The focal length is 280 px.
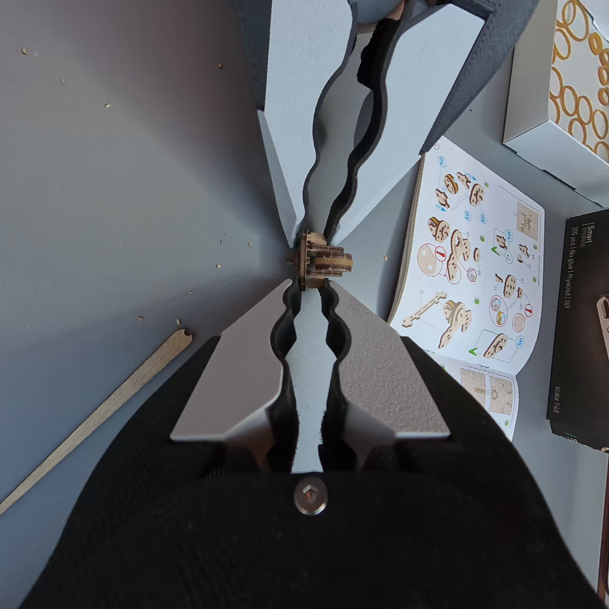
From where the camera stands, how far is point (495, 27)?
0.09m

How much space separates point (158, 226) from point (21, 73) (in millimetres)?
74

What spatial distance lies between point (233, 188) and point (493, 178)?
0.21 meters

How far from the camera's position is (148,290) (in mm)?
132

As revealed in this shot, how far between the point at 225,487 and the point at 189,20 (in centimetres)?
19.7

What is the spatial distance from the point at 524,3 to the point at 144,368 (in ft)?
0.62

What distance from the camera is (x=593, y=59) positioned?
0.883 ft

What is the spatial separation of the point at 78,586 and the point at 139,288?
110 mm

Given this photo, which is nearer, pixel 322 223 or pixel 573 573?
pixel 573 573

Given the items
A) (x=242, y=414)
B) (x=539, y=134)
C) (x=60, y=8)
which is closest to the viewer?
(x=242, y=414)

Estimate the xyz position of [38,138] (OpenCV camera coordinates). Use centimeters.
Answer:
(-10.8, -6.8, 11.7)

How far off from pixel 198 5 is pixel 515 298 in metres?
0.27

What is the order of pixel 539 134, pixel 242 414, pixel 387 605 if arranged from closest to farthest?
pixel 387 605
pixel 242 414
pixel 539 134

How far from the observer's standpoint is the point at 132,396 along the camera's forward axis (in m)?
0.13

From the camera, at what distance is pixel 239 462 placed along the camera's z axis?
0.06m

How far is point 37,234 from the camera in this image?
11.8 cm

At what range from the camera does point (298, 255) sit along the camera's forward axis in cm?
14.4

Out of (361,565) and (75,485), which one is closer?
(361,565)

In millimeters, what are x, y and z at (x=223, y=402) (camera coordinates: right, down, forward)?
(-21, 25, 73)

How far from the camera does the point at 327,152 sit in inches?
6.49

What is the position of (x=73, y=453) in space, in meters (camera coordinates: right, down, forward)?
(-0.097, 0.062, 0.122)

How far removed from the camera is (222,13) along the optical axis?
143mm

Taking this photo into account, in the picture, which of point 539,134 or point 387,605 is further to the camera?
point 539,134
